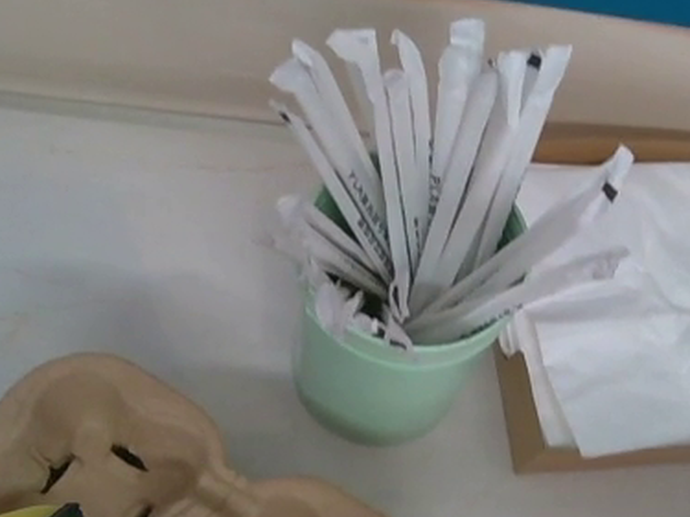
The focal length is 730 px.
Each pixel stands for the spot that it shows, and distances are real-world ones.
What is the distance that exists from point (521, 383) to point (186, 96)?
31.4 cm

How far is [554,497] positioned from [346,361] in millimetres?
182

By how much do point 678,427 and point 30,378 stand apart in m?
0.338

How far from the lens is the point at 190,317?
18.14 inches

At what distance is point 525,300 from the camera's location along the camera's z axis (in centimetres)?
28.4

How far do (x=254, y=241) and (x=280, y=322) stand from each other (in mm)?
61

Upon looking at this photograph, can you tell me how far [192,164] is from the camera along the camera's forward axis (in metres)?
0.515

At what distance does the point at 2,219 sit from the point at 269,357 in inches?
7.74

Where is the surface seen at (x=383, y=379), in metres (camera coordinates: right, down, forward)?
(0.018, 0.055, 0.329)

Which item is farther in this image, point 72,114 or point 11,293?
point 72,114

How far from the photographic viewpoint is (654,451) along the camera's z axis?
0.397 metres

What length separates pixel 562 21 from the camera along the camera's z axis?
1.462 ft

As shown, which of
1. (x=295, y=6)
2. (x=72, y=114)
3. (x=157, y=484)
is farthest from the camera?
(x=72, y=114)

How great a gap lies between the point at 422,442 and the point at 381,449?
0.025 meters

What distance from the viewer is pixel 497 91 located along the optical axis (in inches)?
11.76

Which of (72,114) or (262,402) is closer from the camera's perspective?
(262,402)

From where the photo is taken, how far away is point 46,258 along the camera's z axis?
47.4 centimetres

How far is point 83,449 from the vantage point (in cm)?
35.9

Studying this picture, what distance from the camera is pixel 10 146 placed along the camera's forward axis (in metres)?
0.512

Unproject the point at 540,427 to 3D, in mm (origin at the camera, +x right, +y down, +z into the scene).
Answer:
(107, 93, 388)

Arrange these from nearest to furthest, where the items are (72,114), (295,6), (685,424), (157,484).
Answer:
(157,484)
(685,424)
(295,6)
(72,114)

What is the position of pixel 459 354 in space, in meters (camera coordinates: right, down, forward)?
(0.049, 0.041, 0.307)

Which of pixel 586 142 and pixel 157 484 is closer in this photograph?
pixel 157 484
